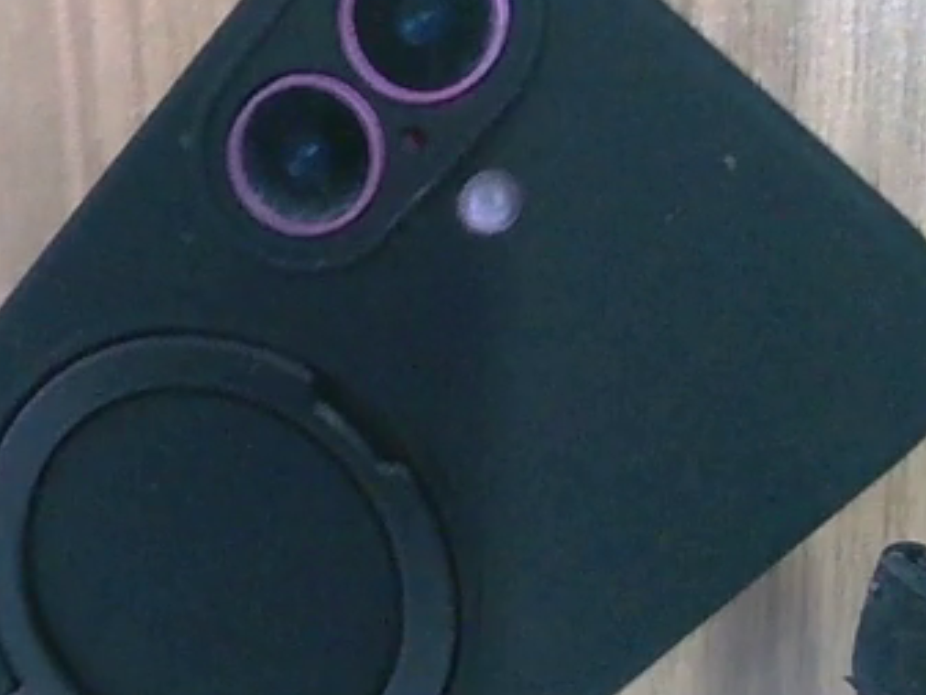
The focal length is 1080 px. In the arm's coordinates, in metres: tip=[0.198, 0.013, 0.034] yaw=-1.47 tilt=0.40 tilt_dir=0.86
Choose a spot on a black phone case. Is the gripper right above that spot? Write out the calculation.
Black phone case: at (611, 399)
Spot straight below the gripper: (391, 547)
Error right in the picture ≈ 0.022 m
Error up in the picture ≈ 0.016 m
Picture right, in the arm's axes = (cos(yaw), sin(yaw)) = (cos(-1.47), sin(-1.47)) = (0.101, -0.995)
Picture up, in the arm's axes = (-sin(yaw), cos(yaw)) = (0.995, 0.101)
Move = error right × picture right + error up × picture up = 0.022 × (0.101, -0.995) + 0.016 × (0.995, 0.101) = (0.018, -0.020) m
New position = tip + move = (0.198, 0.013) + (0.018, -0.020) = (0.216, -0.007) m
Distance to move = √(0.018² + (-0.020)²) = 0.027 m
Lined up (within 0.02 m)? 0.027 ≥ 0.02, so no
